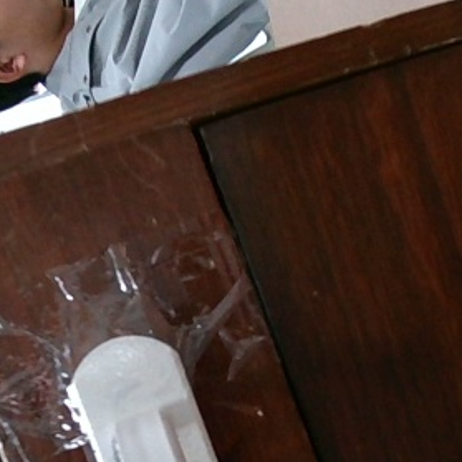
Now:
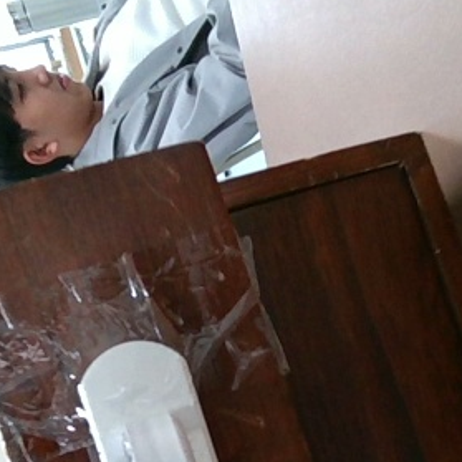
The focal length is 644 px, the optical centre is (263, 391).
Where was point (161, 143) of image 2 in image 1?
[144, 55]
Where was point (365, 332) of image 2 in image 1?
[451, 277]
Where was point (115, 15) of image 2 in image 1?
out of view
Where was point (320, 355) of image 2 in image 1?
[391, 312]
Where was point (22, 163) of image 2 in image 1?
out of view
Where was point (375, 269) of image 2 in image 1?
out of view
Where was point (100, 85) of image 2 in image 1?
out of view
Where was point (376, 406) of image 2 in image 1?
out of view
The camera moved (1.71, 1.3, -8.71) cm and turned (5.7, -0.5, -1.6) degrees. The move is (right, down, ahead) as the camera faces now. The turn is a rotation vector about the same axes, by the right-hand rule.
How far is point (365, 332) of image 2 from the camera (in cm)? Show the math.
Same point in image 1: (451, 277)
Lens distortion: small
Without the rotation = (451, 277) rotated by (-5.7, 0.5, 1.6) degrees = (457, 347)
Disparity in x = 457 - 365 = 92 px
Pixels from centre = 457 - 263 = 194 px
Depth = (focal length × move right - pixels from centre × move ahead) / disparity = (644 × 1.71 - 194 × (-8.71)) / 92 = (1101.24 - (-1689.74)) / 92 = 2790.98 / 92 = 30.3 cm
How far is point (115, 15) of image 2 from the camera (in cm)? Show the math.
Same point in image 1: out of view, so can't triangulate
Estimated depth ≈ 102.1 cm
